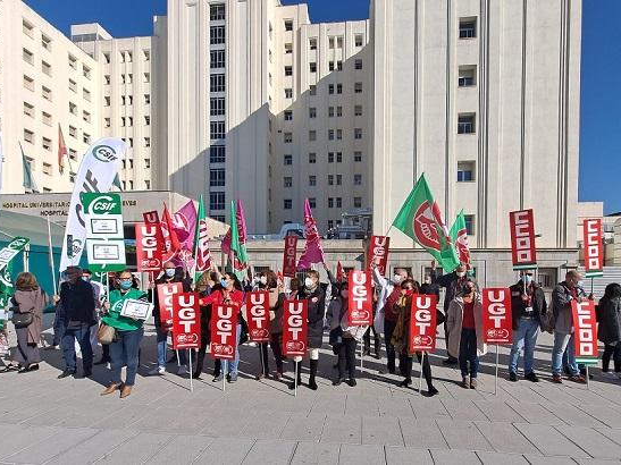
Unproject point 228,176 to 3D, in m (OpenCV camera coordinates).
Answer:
(-9.44, -6.49, 47.40)

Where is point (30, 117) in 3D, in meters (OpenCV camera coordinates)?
(-27.03, -11.11, 39.88)

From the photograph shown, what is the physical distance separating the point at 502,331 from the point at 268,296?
383 centimetres

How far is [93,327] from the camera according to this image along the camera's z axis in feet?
26.4

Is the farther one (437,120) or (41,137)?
(41,137)

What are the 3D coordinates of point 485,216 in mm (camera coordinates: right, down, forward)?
(11595, -1088, 26872)

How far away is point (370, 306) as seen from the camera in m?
6.95

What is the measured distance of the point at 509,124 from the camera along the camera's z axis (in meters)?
26.8

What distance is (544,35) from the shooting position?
26292 millimetres

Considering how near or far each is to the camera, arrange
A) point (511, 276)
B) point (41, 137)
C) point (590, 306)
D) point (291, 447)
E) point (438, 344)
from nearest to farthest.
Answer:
point (291, 447) < point (590, 306) < point (438, 344) < point (511, 276) < point (41, 137)

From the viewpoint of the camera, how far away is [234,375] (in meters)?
6.93

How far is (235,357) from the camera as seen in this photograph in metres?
6.87

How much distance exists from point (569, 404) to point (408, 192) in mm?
22650

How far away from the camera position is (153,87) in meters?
51.1

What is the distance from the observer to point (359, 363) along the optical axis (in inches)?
328

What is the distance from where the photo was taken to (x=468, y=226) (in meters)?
27.5

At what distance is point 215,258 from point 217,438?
74.4 ft

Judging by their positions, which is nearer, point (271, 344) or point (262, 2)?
point (271, 344)

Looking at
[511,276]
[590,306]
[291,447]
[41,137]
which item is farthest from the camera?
[41,137]

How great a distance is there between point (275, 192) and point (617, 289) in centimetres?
4594

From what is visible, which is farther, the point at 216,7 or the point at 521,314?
the point at 216,7

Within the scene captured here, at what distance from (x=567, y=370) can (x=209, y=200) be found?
4378 centimetres

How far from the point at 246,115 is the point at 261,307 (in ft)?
142
